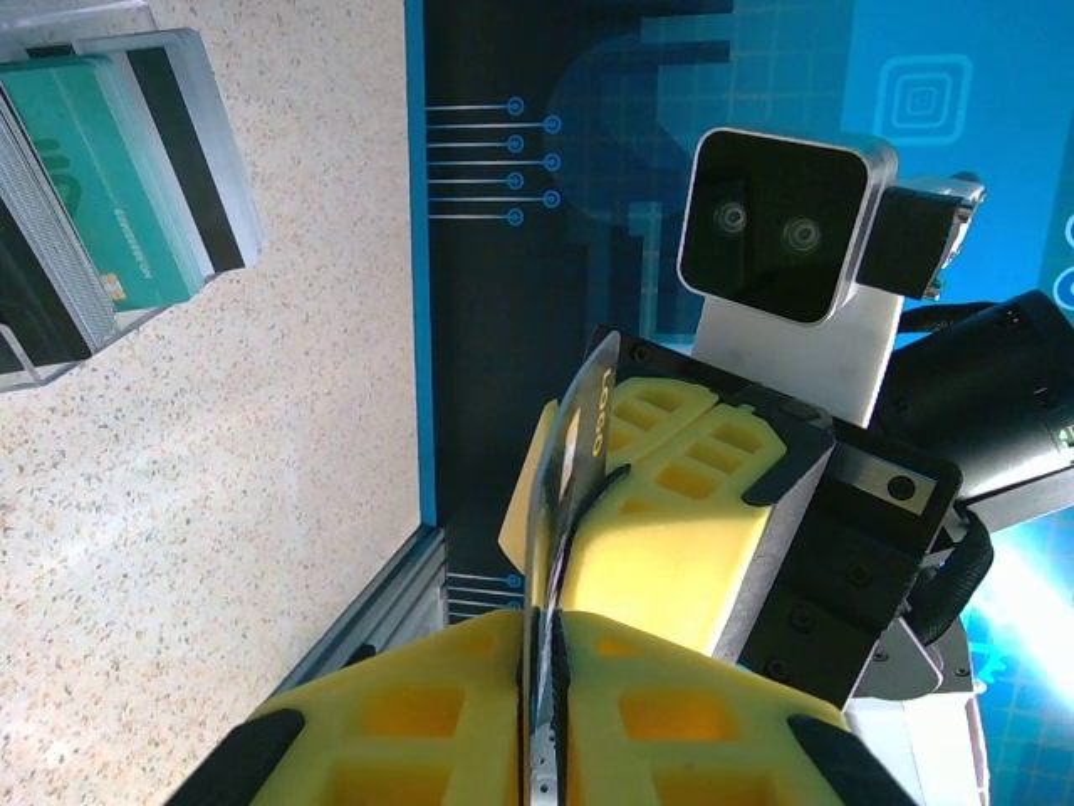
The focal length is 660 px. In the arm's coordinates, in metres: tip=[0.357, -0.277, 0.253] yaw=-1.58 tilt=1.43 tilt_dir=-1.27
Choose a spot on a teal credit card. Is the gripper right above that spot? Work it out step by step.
Teal credit card: pixel (64, 109)
Spot straight below the gripper: left of the picture
Gap right in the picture ≈ 0.110 m
Gap up in the picture ≈ 0.110 m
Picture right, in the arm's axes = (cos(yaw), sin(yaw)) = (cos(-1.58), sin(-1.58)) = (-0.009, -1.000)
Picture up, in the arm's axes = (-sin(yaw), cos(yaw)) = (1.000, -0.009)
Move = gap right × picture right + gap up × picture up = 0.110 × (-0.009, -1.000) + 0.110 × (1.000, -0.009) = (0.109, -0.111) m
Target = tip + move = (0.357, -0.277) + (0.109, -0.111) = (0.466, -0.388) m
Distance to move = √(0.109² + (-0.111)²) = 0.156 m
Lined up (within 0.02 m)? 0.156 ≥ 0.02, so no
